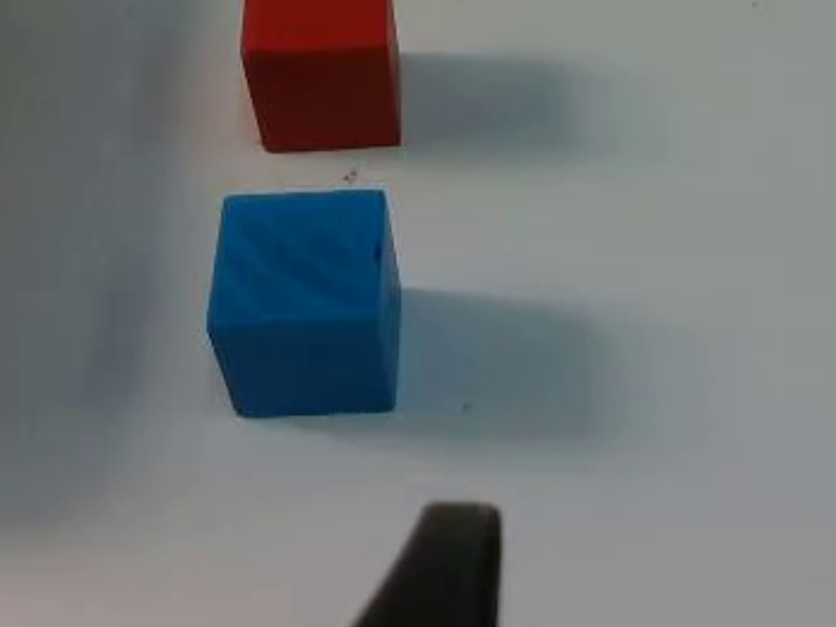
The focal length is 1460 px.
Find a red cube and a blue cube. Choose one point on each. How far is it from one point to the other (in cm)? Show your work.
Red cube: at (315, 44), depth ~ 49.2 cm
Blue cube: at (306, 277), depth ~ 42.3 cm
Gap in the image plane ~ 7.6 cm
Depth gap = 49.2 - 42.3 = 6.9 cm
Total distance = sqrt(gap in the image plane**2 + depth gap**2) = sqrt(7.6**2 + 6.9**2) = 10.3 cm
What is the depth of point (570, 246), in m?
0.496
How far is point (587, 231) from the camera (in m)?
0.500
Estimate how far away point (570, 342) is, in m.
0.469
